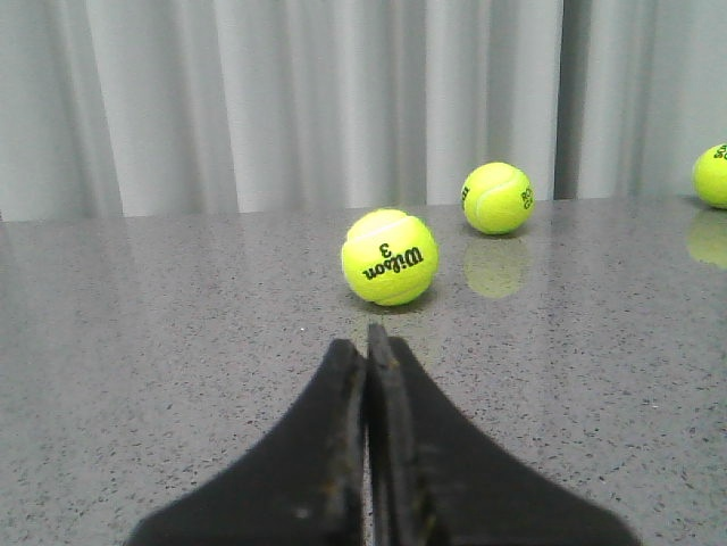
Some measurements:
[request] How far is the spot at pixel 641,348 to the spot at pixel 415,47, in millimetres?
[reply] 429 millimeters.
[request] Depth comparison between the spot at pixel 641,348 and the spot at pixel 18,67: which is farther?
[reply] The spot at pixel 18,67.
[request] Not the pixel distance, the real one: how far is the spot at pixel 18,67 from the spot at pixel 119,379, in millimetres?
[reply] 489 millimeters.
[request] Using depth, how far is the spot at pixel 334,106 from the spot at pixel 606,55, in millimetres?
[reply] 302 millimeters.
[request] What's the range from the camera to the spot at pixel 414,444, in millimetres?
[reply] 76 millimeters.
[request] Which is more close to camera, the spot at pixel 606,55 or the spot at pixel 119,379?
[reply] The spot at pixel 119,379.
[request] What's the z-distance of the spot at pixel 334,106 from the camera, in millimetres?
[reply] 646 millimeters.
[request] Quick one: depth of the spot at pixel 415,47, in millimetres?
[reply] 629 millimeters.
